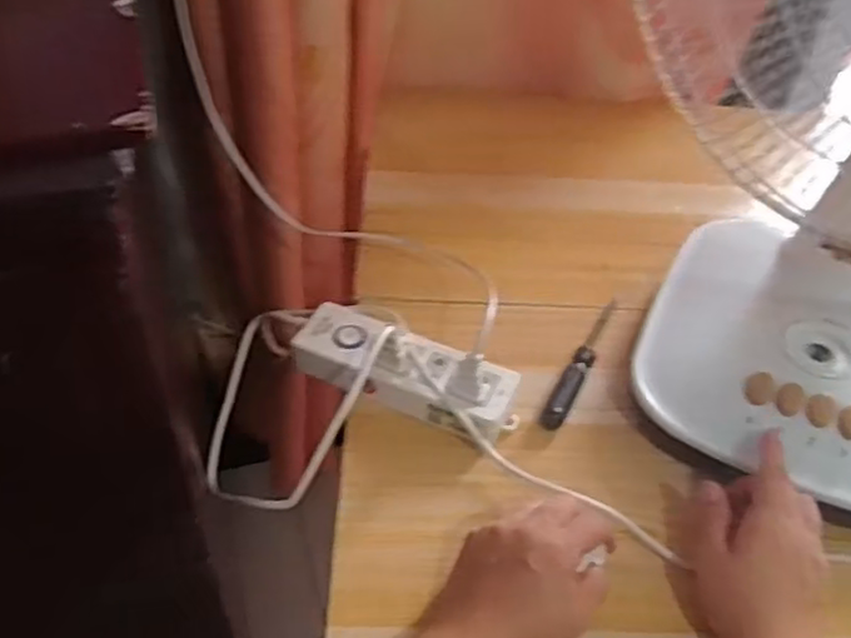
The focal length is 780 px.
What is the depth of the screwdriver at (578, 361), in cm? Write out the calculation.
Edges: (610, 301), (546, 430)
Real size across the line of sight ≈ 11.8 cm
Size in pixels = √((610 − 546)² + (430 − 301)²) = 144 px
Distance from the camera = focal length × real size / size in pixels = 780 × 11.8 / 144 = 63.9 cm
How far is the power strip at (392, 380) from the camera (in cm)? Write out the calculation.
Edges: (294, 331), (513, 415)
Real size across the line of sight ≈ 17.7 cm
Size in pixels = √((513 − 294)² + (415 − 331)²) = 235 px
Distance from the camera = focal length × real size / size in pixels = 780 × 17.7 / 235 = 58.7 cm
